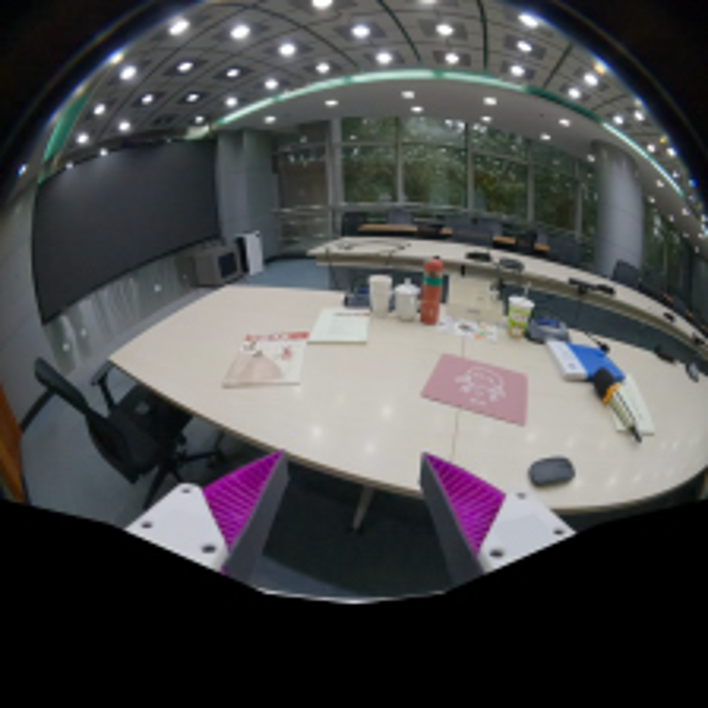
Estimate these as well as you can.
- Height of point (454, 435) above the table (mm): 0
